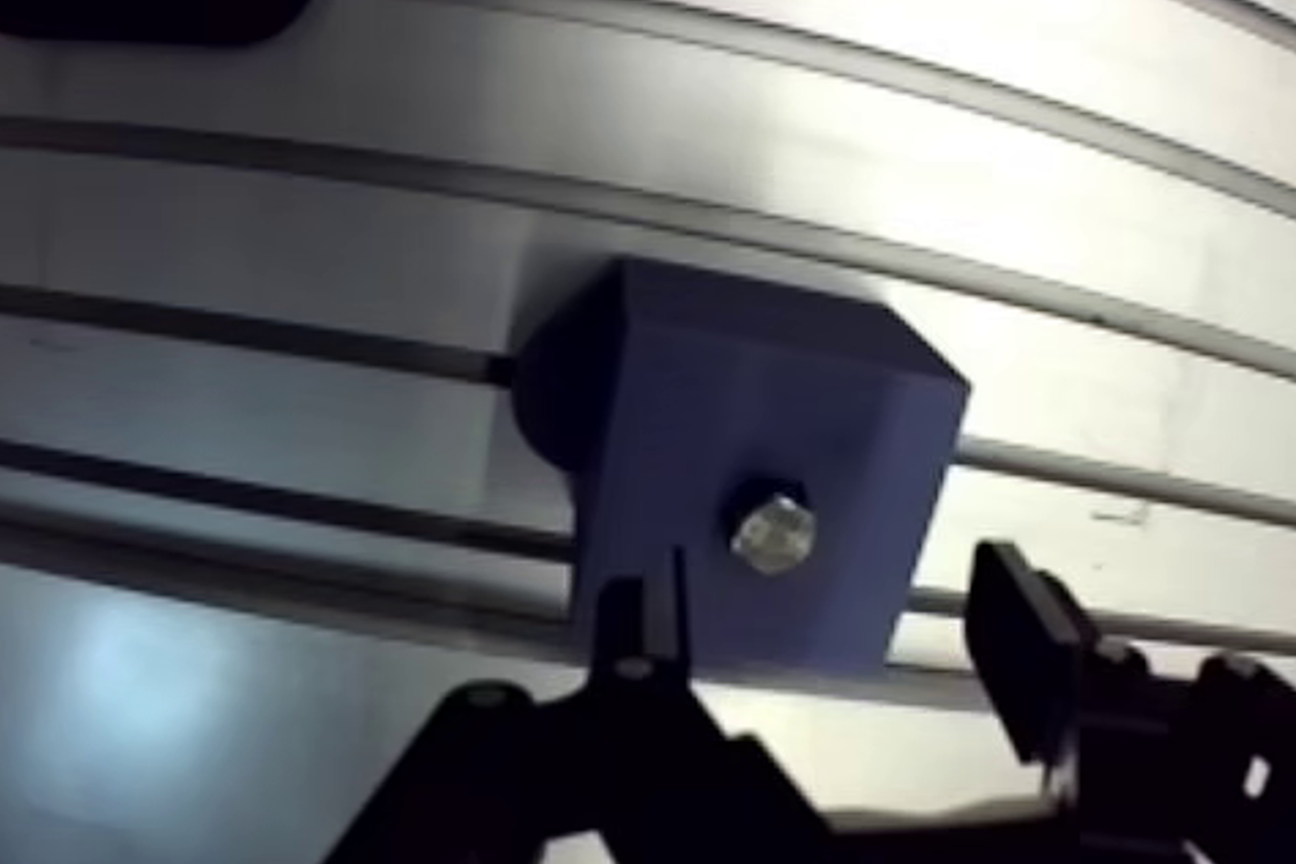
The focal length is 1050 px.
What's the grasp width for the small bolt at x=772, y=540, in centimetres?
1.6 centimetres
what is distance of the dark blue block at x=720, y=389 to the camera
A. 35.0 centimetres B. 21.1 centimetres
B. 21.1 centimetres
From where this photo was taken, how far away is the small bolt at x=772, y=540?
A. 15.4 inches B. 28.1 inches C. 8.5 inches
C. 8.5 inches
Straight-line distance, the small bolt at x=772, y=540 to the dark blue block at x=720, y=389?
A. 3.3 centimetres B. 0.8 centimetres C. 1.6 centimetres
A. 3.3 centimetres
